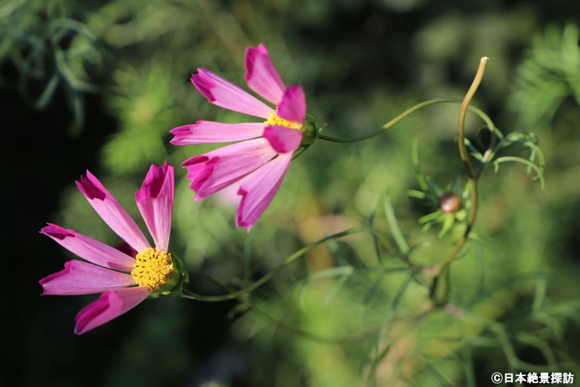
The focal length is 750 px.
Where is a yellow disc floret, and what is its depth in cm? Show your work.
Location: (152, 267)
Edges: (137, 283), (169, 252)
Size in the image = sqrt((169 - 137)^2 + (283 - 252)^2) = 45 px
Physical size: about 1.5 cm
Depth = focal length * physical size / size in the image = 750 * 1.5 / 45 = 25.0 cm
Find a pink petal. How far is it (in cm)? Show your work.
Location: (216, 132)
Edges: (171, 134), (263, 130)
Size in the image = sqrt((263 - 171)^2 + (134 - 130)^2) = 92 px
Physical size: about 3.0 cm
Depth = focal length * physical size / size in the image = 750 * 3.0 / 92 = 24.5 cm
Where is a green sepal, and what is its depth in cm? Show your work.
Location: (173, 280)
Edges: (155, 297), (183, 261)
Size in the image = sqrt((183 - 155)^2 + (297 - 261)^2) = 46 px
Physical size: about 1.5 cm
Depth = focal length * physical size / size in the image = 750 * 1.5 / 46 = 24.5 cm
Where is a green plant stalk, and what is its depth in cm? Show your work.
Location: (472, 182)
Edges: (443, 301), (482, 58)
Size in the image = sqrt((482 - 443)^2 + (301 - 58)^2) = 246 px
Physical size: about 7.7 cm
Depth = focal length * physical size / size in the image = 750 * 7.7 / 246 = 23.5 cm
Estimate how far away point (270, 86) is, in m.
0.23
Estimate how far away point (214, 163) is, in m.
0.23
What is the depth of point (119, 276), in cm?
26.1
